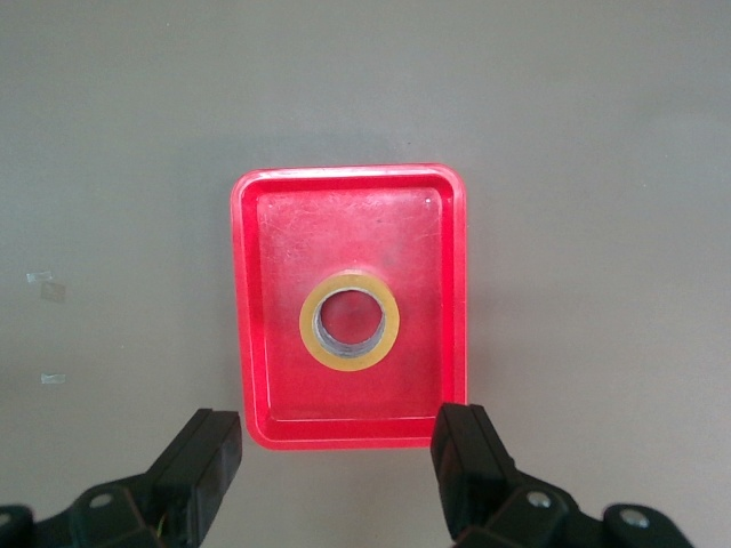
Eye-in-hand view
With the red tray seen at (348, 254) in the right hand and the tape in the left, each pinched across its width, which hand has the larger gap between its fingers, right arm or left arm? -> right arm
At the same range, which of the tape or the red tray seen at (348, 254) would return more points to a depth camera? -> the red tray
